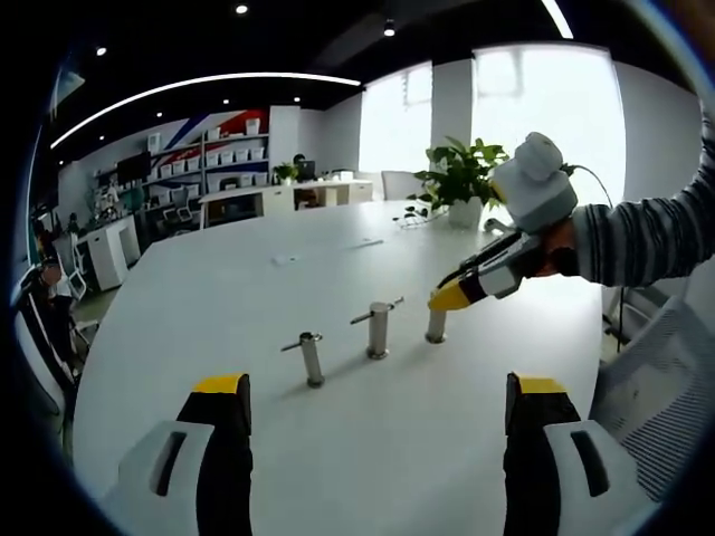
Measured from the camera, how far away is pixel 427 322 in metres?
0.32

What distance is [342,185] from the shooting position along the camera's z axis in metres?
3.37

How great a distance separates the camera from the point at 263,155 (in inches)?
174.01

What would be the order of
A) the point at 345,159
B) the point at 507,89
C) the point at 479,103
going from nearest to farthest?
1. the point at 507,89
2. the point at 479,103
3. the point at 345,159

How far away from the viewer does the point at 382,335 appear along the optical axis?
247 millimetres

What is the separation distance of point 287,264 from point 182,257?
371 mm

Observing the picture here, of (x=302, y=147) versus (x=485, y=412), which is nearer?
(x=485, y=412)

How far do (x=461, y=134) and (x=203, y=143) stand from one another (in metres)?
4.80

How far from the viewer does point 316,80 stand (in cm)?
369.4

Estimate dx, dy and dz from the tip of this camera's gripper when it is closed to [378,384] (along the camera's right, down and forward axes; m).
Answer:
(0.003, 0.056, 0.108)

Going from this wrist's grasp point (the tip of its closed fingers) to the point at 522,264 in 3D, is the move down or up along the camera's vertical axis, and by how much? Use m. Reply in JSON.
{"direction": "up", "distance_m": 0.066}

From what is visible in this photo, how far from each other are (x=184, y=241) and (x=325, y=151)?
17.485 ft

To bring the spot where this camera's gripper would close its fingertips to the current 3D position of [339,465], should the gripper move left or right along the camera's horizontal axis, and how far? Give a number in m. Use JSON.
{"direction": "left", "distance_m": 0.030}

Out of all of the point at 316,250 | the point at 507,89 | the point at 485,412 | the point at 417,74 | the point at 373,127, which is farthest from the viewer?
the point at 373,127

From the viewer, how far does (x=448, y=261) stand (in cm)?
53.6

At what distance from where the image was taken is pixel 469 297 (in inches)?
8.36

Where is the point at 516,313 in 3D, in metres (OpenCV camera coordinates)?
(0.242, 0.068, 0.340)

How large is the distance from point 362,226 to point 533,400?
77.6 cm

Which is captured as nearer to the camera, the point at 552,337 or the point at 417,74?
the point at 552,337

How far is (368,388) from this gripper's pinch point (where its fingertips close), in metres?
0.12

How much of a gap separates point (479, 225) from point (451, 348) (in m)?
0.81

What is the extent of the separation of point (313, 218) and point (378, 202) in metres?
0.54

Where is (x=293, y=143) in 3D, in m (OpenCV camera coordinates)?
(-1.823, -2.991, 4.692)

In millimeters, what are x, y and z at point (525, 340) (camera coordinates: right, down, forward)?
(219, 96, 277)

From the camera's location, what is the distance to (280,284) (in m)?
0.41

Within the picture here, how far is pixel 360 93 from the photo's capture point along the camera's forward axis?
12.453 feet

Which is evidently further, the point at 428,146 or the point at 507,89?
the point at 428,146
